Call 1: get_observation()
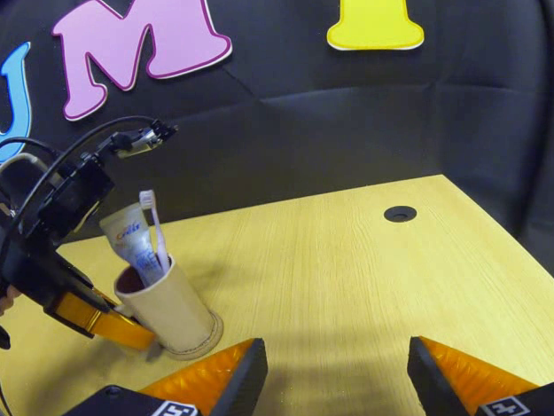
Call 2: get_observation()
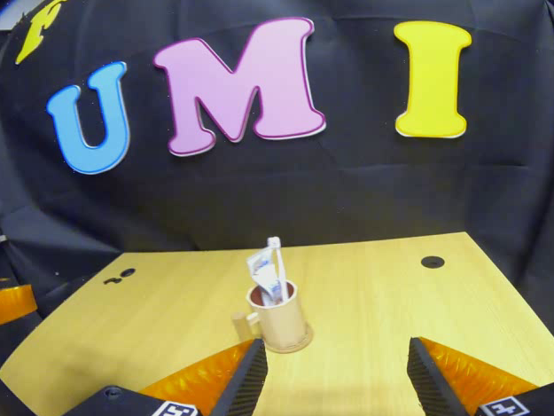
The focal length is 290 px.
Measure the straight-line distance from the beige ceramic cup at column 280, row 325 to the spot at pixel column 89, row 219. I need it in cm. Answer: 77 cm
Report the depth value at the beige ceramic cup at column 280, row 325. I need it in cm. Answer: 38 cm
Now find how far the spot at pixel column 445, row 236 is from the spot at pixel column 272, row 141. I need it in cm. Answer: 51 cm
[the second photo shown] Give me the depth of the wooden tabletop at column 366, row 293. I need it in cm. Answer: 49 cm
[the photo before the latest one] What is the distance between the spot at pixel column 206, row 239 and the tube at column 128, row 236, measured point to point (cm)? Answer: 26 cm
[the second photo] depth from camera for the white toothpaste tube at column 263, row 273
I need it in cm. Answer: 38 cm
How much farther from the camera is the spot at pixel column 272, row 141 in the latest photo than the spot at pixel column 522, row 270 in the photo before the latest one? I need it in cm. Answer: 38 cm
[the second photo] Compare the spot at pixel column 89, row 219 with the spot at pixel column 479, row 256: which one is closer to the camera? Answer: the spot at pixel column 479, row 256
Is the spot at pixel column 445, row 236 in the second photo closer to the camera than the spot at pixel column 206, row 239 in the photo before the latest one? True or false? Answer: false
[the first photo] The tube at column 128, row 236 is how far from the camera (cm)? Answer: 25 cm
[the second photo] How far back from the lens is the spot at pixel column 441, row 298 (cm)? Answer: 42 cm
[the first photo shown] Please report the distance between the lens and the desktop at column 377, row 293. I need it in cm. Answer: 28 cm
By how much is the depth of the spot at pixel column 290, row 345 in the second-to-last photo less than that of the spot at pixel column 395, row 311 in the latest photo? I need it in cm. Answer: 18 cm
